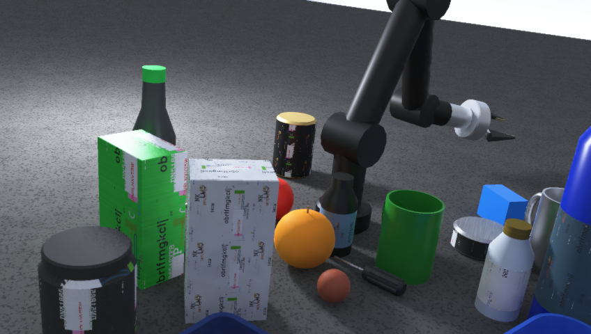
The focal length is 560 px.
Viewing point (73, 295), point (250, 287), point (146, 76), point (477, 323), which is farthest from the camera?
point (146, 76)

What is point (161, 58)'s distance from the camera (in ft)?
6.54

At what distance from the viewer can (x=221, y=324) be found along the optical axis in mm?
575

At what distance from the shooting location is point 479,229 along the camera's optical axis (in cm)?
82.6

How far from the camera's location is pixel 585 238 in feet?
1.92

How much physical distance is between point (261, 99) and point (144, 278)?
98.5 cm

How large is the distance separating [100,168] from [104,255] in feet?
0.64

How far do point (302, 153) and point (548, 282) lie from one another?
49.9cm

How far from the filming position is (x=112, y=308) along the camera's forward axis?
508 mm

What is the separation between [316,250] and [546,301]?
270mm

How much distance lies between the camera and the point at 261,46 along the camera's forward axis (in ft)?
8.10

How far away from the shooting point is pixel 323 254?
0.71 metres

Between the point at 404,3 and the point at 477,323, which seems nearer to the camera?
the point at 477,323

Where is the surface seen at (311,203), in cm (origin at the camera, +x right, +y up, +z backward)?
(2.6, -6.1, -94.2)

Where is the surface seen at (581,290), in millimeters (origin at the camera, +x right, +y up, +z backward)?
(305, -132, -598)

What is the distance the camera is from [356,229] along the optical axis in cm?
84.2

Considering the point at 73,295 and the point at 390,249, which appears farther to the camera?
the point at 390,249

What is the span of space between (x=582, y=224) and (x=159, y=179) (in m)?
0.45

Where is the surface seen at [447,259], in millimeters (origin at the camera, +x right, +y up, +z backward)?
(218, -133, -804)

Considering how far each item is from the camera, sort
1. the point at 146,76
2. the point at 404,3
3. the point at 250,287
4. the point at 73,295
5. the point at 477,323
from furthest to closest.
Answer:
1. the point at 404,3
2. the point at 146,76
3. the point at 477,323
4. the point at 250,287
5. the point at 73,295

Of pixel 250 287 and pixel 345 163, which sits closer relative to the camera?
pixel 250 287

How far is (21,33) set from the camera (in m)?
2.19

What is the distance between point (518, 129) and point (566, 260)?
101.5 centimetres
